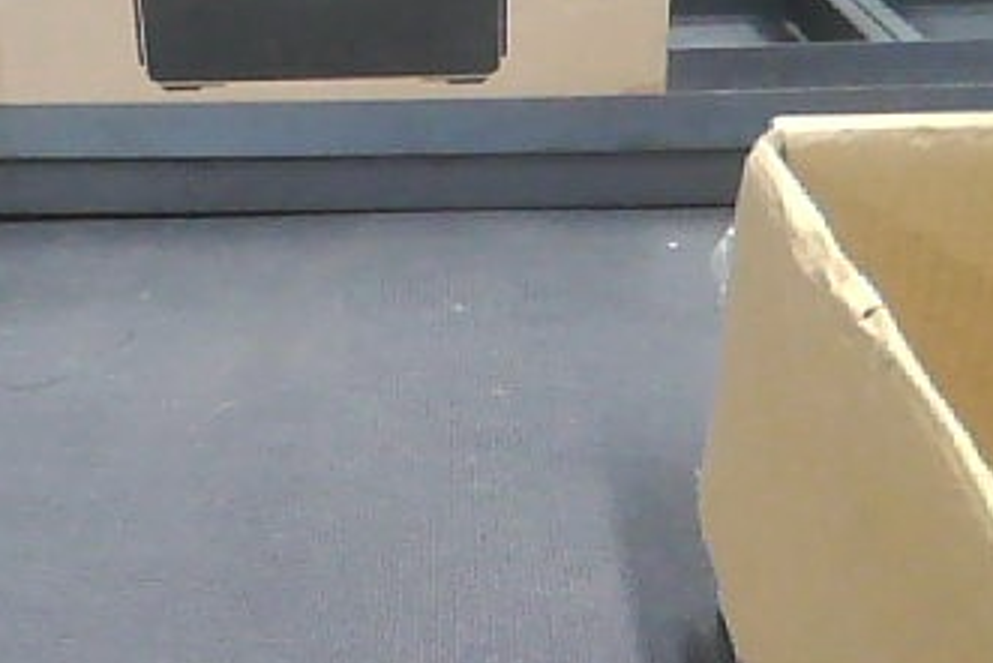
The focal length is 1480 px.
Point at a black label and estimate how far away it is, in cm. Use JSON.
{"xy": [214, 19], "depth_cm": 100.2}
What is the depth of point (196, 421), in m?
0.776
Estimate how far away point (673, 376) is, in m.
0.798
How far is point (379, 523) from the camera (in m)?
0.675
